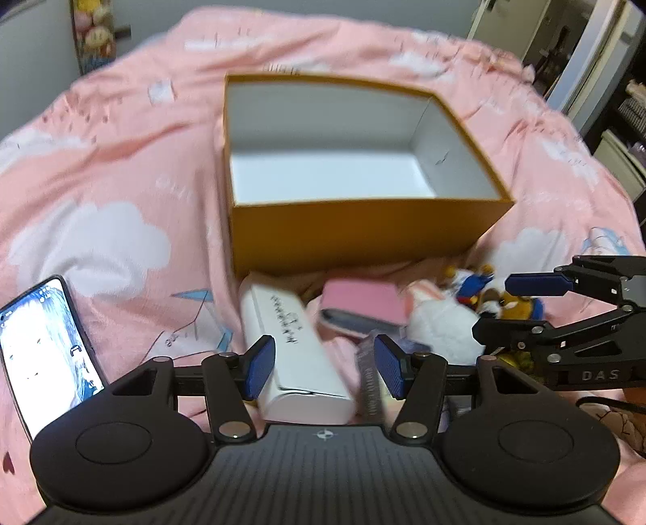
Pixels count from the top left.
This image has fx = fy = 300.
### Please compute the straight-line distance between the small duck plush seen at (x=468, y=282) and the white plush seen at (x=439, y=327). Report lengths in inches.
3.4 inches

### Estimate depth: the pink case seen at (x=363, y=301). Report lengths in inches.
9.8 inches

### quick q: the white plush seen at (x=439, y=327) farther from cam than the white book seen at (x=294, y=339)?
yes

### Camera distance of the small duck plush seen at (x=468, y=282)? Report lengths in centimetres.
30.5 centimetres

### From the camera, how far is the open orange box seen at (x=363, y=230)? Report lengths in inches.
10.4 inches

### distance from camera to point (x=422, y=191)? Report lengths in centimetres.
41.3 centimetres

